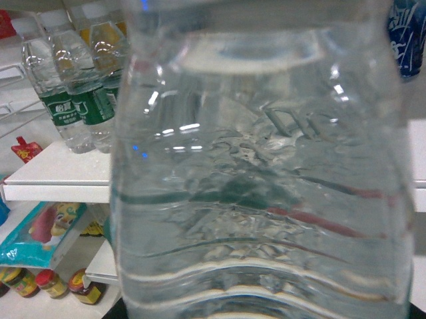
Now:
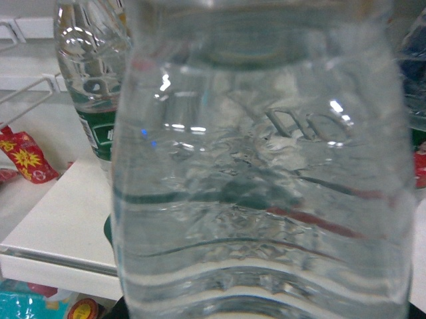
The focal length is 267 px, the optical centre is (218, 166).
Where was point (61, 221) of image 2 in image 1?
[39, 169]
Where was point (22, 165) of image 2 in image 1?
hidden
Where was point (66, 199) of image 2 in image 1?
[44, 159]
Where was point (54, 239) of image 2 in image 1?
[33, 176]
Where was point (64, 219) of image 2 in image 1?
[40, 168]
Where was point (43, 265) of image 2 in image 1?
[25, 188]
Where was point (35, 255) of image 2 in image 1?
[22, 184]
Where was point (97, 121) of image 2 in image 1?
[49, 102]
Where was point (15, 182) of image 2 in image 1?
hidden
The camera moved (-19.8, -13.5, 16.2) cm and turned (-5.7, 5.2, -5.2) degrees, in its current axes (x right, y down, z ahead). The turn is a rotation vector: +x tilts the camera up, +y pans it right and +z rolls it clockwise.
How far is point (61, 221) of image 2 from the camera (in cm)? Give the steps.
Same point in image 1: (39, 169)
Lens distortion: small
Without the rotation = (39, 169) rotated by (5.7, -5.2, 5.2) degrees = (2, 123)
Parallax in y = 123 - 221 = -98 px
Pixels from centre = 123 - 166 = -43 px
Depth = (focal length * move down - pixels from centre * move ahead) / parallax = (267 * (-13.5) - (-43) * 16.2) / (-98) = (-3604.5 - (-696.6)) / (-98) = -2907.9 / (-98) = 29.7 cm
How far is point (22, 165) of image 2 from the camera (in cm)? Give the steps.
Same point in image 1: hidden, so can't triangulate
Estimated depth ~ 66.1 cm
